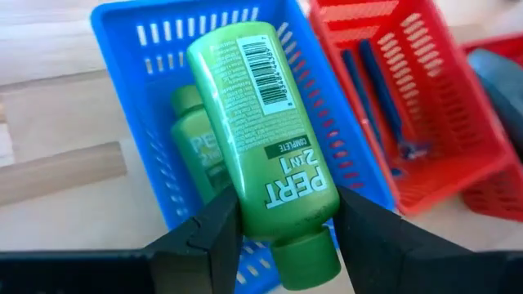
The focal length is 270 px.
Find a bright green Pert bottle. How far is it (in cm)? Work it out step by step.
Location: (261, 122)
Edge pixels: (228, 169), (316, 141)
Size in pixels = sqrt((316 - 228)^2 + (169 - 141)^2) = 92 px
Actual size ≈ 3.2 cm
Distance from the camera = focal length * actual size / size in pixels = 270 * 3.2 / 92 = 9.4 cm
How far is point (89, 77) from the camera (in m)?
0.173
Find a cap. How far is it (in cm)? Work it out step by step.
Location: (306, 261)
Edge pixels: (277, 270), (335, 249)
Size in pixels = sqrt((335 - 277)^2 + (270 - 249)^2) = 62 px
Actual size ≈ 2.0 cm
Distance from the camera = focal length * actual size / size in pixels = 270 * 2.0 / 62 = 8.7 cm
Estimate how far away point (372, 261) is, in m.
0.073
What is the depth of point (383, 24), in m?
0.229
